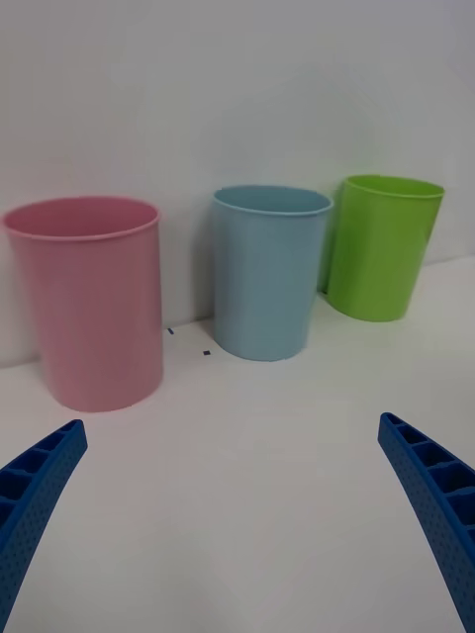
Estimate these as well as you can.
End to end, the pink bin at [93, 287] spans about 26cm.
